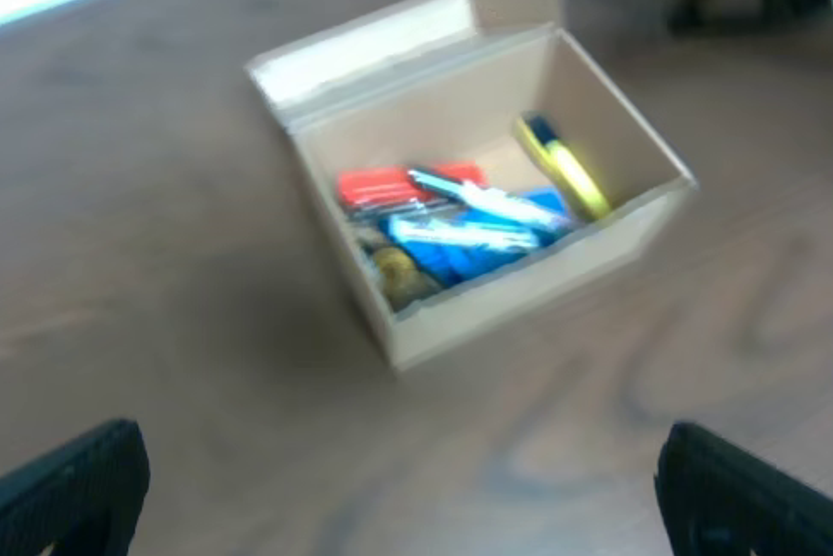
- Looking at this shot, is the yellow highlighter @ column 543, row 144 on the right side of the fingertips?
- Yep
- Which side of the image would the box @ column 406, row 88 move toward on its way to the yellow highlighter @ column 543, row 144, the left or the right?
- Right
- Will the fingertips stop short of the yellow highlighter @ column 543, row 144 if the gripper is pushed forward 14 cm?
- Yep
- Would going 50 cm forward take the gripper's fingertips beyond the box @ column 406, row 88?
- Yep
